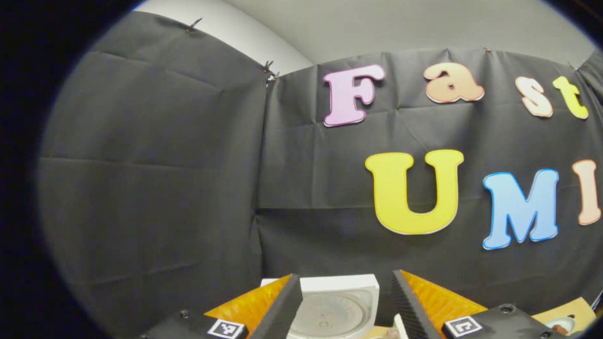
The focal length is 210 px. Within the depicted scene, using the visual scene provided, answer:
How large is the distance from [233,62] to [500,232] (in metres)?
1.484

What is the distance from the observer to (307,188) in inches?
33.51

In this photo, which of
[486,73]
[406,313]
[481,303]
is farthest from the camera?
[486,73]

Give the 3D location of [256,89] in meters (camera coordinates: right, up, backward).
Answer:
(-0.274, 0.513, -1.074)

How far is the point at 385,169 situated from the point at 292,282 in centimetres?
64.9

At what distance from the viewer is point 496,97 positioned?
489mm

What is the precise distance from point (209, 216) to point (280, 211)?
0.311 meters

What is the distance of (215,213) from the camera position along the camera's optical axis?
0.775 meters

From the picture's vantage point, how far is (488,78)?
0.514m

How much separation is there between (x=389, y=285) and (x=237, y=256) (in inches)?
25.20

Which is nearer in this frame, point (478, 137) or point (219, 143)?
point (478, 137)

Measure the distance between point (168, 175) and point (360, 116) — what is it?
0.802m

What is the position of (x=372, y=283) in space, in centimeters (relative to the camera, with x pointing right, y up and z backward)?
(13.3, -26.4, -33.8)

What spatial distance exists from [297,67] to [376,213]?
241.4 centimetres

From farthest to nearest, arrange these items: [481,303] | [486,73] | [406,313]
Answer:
[486,73] → [481,303] → [406,313]

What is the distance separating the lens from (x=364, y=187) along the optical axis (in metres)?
0.730

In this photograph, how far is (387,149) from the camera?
714 mm

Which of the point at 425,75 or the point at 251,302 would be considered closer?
the point at 251,302

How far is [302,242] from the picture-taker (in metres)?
0.806

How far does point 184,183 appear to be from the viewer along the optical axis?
695 millimetres

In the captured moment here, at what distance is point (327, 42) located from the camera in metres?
2.183

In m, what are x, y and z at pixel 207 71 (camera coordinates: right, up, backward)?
(-0.474, 0.526, -0.808)

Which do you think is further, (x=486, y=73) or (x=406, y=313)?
(x=486, y=73)
